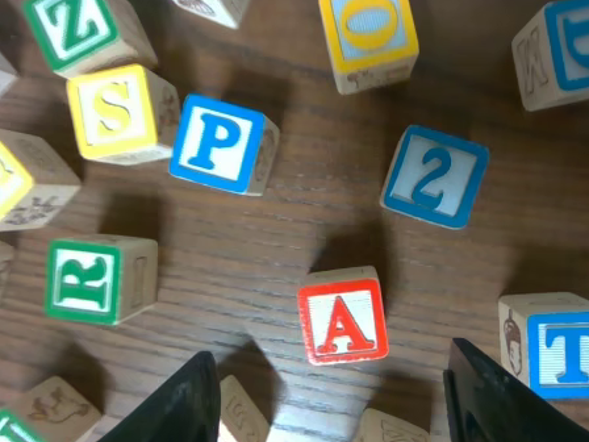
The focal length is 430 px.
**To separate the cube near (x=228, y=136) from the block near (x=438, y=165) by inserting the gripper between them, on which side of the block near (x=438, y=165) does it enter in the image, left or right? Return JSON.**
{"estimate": "left"}

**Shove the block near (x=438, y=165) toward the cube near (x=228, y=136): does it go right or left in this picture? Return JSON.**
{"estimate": "left"}

